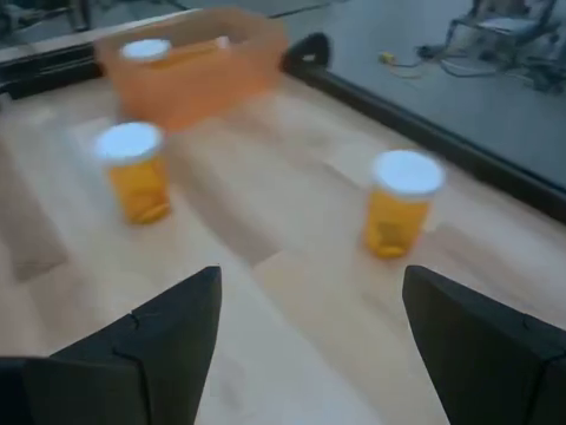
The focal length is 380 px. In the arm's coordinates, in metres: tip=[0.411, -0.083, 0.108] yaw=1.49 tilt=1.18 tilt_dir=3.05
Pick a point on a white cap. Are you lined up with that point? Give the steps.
White cap: at (144, 51)
Going straight down, the gripper lands: below the image
Error right in the image ≈ -0.144 m
Error up in the image ≈ 0.321 m
Image right, in the arm's axes = (cos(yaw), sin(yaw)) = (cos(1.49), sin(1.49)) = (0.081, 0.997)
Image up, in the arm's axes = (-sin(yaw), cos(yaw)) = (-0.997, 0.081)
Move = error right * image right + error up * image up = -0.144 * (0.081, 0.997) + 0.321 * (-0.997, 0.081) = (-0.332, -0.118) m
New position = tip + move = (0.411, -0.083) + (-0.332, -0.118) = (0.079, -0.201) m
Length of the move = sqrt((-0.332)^2 + (-0.118)^2) = 0.352 m
Lined up (within 0.02 m)? 0.352 >= 0.02, so no
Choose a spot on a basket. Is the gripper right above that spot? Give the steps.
Basket: at (203, 93)
Going straight down, the gripper lands: below the image
Error right in the image ≈ -0.087 m
Error up in the image ≈ 0.309 m
Image right, in the arm's axes = (cos(yaw), sin(yaw)) = (cos(1.49), sin(1.49)) = (0.081, 0.997)
Image up, in the arm's axes = (-sin(yaw), cos(yaw)) = (-0.997, 0.081)
Move = error right * image right + error up * image up = -0.087 * (0.081, 0.997) + 0.309 * (-0.997, 0.081) = (-0.315, -0.062) m
New position = tip + move = (0.411, -0.083) + (-0.315, -0.062) = (0.096, -0.145) m
Length of the move = sqrt((-0.315)^2 + (-0.062)^2) = 0.321 m
Lined up (within 0.02 m)? 0.321 >= 0.02, so no
